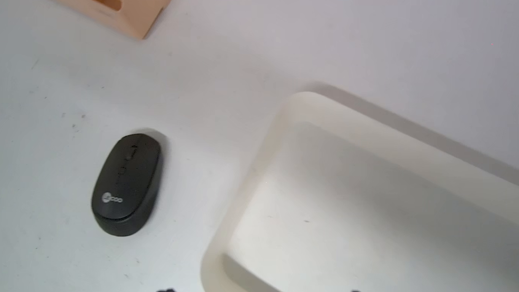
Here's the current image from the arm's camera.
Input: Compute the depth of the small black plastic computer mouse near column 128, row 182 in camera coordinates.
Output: 25 cm
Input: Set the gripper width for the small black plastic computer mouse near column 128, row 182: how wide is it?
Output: 6 cm
